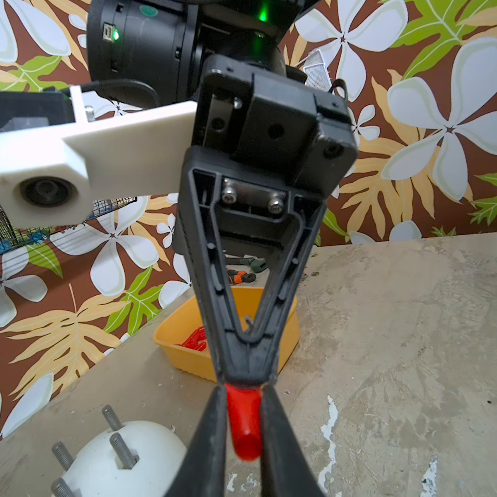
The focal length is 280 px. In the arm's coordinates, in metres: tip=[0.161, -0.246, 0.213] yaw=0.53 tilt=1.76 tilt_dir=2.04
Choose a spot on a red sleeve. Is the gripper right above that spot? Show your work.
Red sleeve: at (244, 424)
Spot straight below the gripper: (245, 401)
Offset right in the picture: about 0.002 m
Offset up in the picture: about -0.013 m
Picture right, in the arm's axes = (cos(yaw), sin(yaw)) = (cos(0.53), sin(0.53)) = (0.863, 0.506)
Picture up, in the arm's axes = (-sin(yaw), cos(yaw)) = (-0.506, 0.863)
Move = offset right * picture right + offset up * picture up = 0.002 * (0.863, 0.506) + (-0.013) * (-0.506, 0.863) = (0.008, -0.010) m
Goal = tip + move = (0.161, -0.246) + (0.008, -0.010) = (0.169, -0.256) m
Distance to move = sqrt(0.008^2 + (-0.010)^2) = 0.013 m
Lined up (within 0.02 m)? 0.013 < 0.02, so yes
